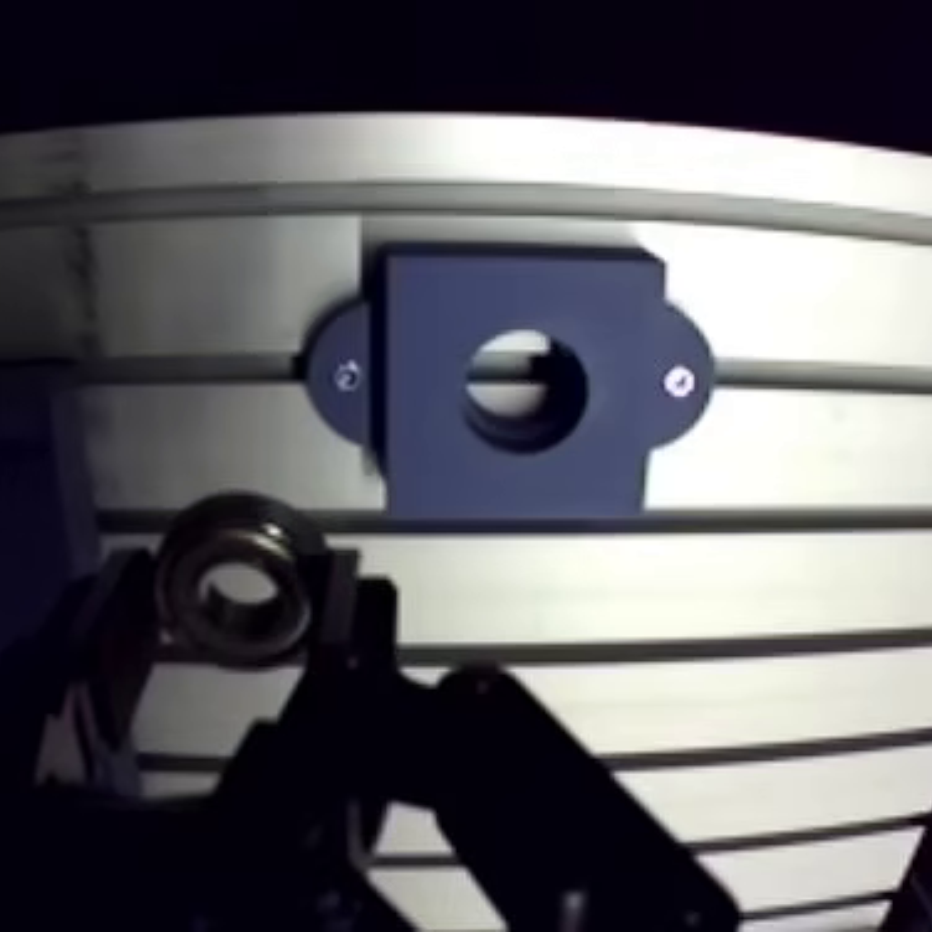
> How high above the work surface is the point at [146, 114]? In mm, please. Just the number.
0
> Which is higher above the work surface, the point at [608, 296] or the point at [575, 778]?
point at [575, 778]
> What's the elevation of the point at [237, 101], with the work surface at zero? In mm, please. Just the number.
0
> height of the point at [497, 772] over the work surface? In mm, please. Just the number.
176
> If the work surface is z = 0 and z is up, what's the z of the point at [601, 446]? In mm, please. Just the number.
26
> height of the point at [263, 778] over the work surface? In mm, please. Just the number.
188
